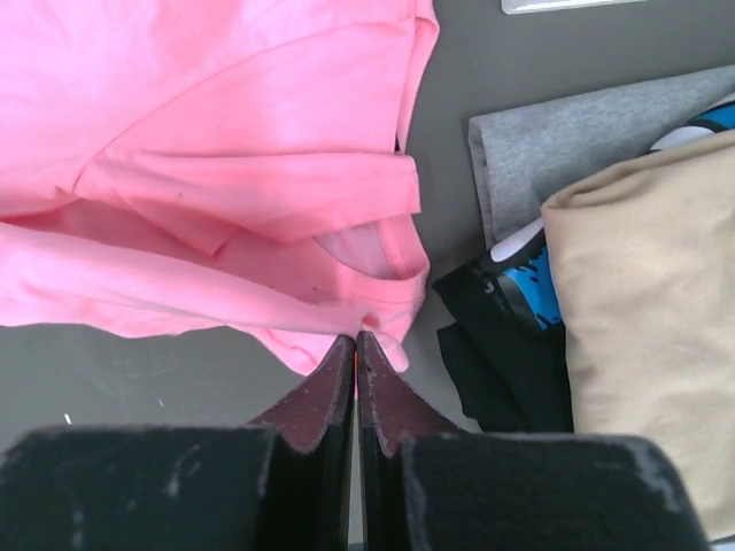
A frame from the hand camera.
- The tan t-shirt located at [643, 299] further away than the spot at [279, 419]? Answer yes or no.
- Yes
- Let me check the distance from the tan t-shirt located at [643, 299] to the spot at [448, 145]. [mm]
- About 138 millimetres
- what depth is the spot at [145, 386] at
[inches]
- About 11.4 inches
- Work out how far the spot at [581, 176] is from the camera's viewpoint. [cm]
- About 26.1 centimetres
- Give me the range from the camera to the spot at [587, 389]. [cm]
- About 23.1 centimetres
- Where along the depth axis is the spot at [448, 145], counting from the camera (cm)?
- About 27.5 centimetres
